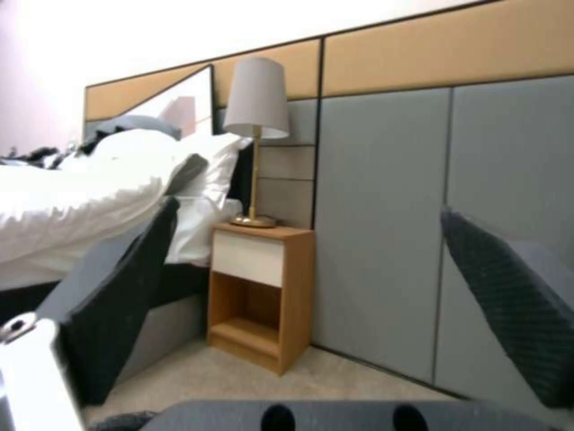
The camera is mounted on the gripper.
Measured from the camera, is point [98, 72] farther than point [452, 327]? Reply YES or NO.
YES
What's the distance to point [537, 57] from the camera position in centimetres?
Estimated at 100.1 centimeters.
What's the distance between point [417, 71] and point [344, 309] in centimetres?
approx 82.2 centimeters
